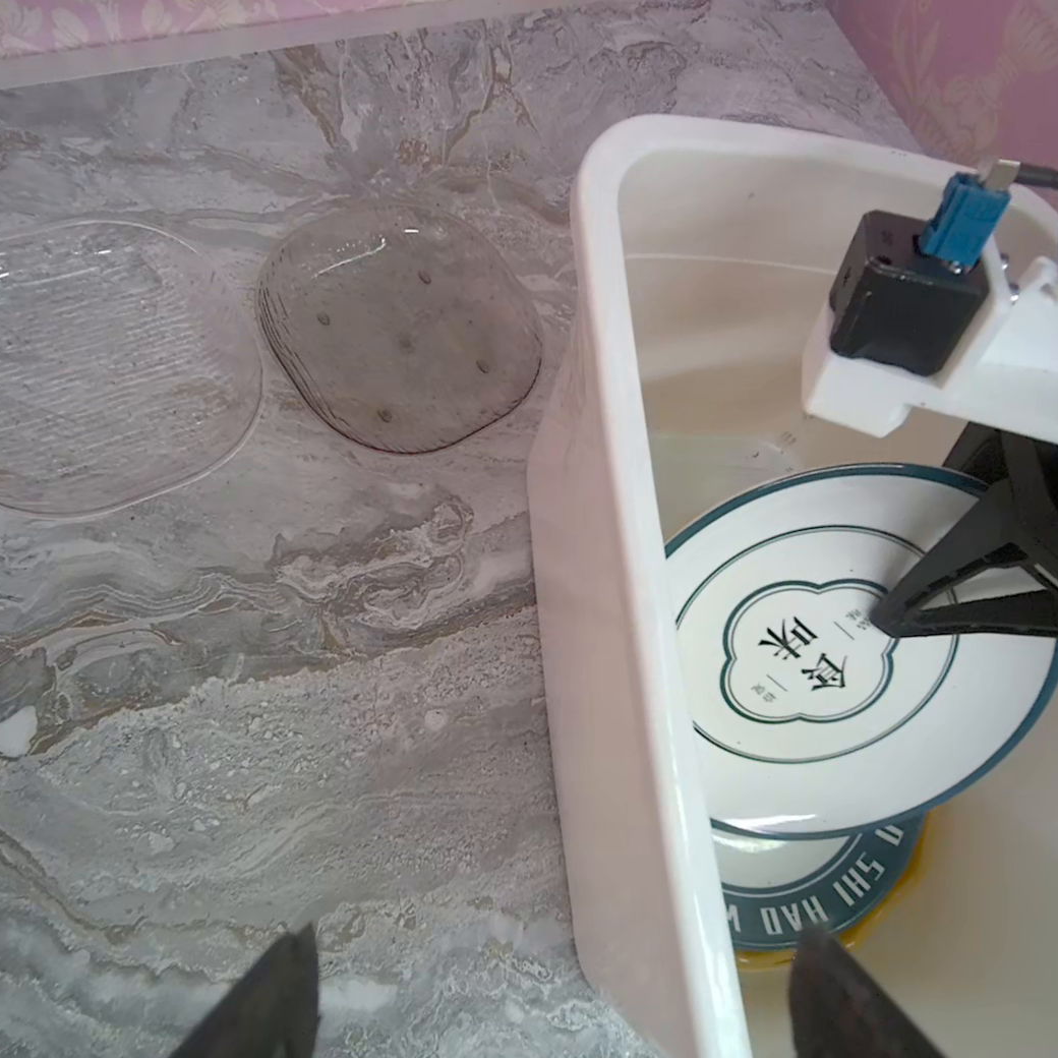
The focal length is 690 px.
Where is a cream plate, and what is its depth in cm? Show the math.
Pixel: (850, 723)
Edges: (837, 468), (903, 816)
Apparent span = √((903 − 837)² + (816 − 468)²) = 354 px
Real span ≈ 14.9 cm
Depth = focal length × real span ÷ apparent span = 690 × 14.9 ÷ 354 = 29.0 cm
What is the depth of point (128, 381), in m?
0.344
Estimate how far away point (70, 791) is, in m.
0.288
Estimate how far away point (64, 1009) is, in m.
0.267
